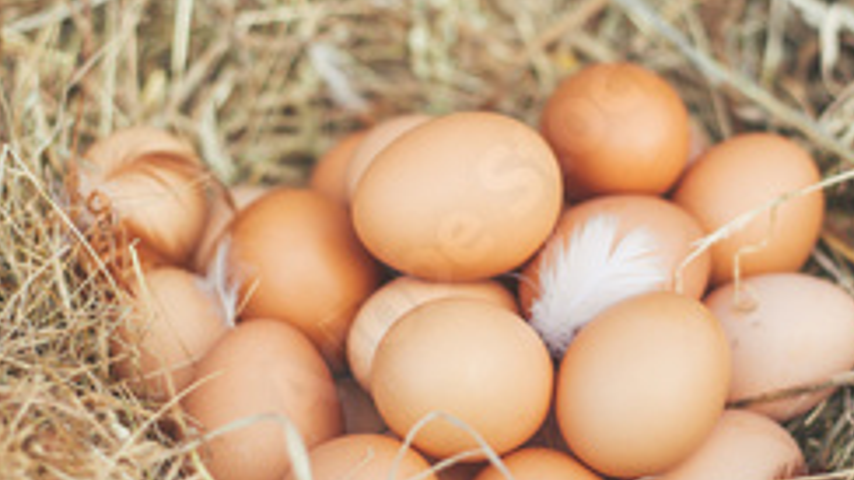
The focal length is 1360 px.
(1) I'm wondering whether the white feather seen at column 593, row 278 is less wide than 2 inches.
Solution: Yes.
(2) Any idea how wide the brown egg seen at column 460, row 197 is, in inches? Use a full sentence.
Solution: The span of the brown egg seen at column 460, row 197 from edge to edge is 1.8 inches.
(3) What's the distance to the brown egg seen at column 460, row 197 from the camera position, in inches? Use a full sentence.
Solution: The camera is separated from the brown egg seen at column 460, row 197 by 14.3 inches.
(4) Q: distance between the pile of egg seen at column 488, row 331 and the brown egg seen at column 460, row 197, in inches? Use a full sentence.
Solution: The vector from the pile of egg seen at column 488, row 331 to the brown egg seen at column 460, row 197 has a length of 1.5 inches.
